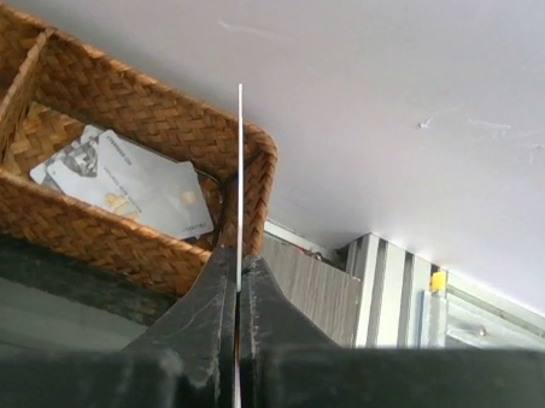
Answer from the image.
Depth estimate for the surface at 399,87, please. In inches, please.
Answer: 12
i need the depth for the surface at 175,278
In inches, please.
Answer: 12
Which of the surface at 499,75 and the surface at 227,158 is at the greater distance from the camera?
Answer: surface at 227,158
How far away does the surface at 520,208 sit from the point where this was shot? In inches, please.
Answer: 15
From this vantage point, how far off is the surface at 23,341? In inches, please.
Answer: 11
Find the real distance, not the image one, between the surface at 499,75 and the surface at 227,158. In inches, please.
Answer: 7
